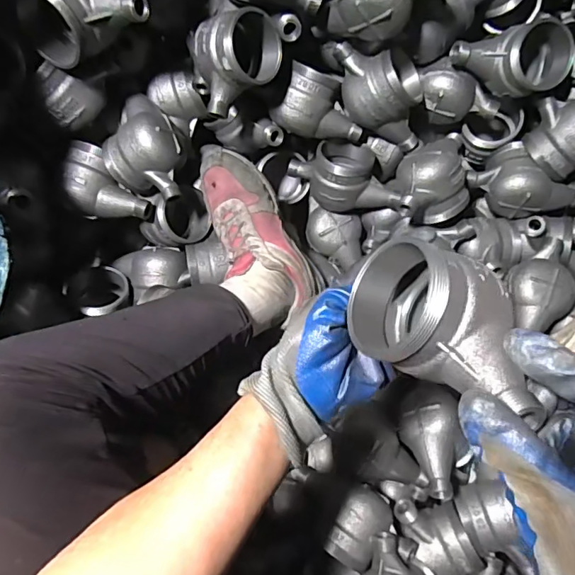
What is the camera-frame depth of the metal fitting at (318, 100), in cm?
62.8
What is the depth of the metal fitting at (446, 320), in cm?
28.6
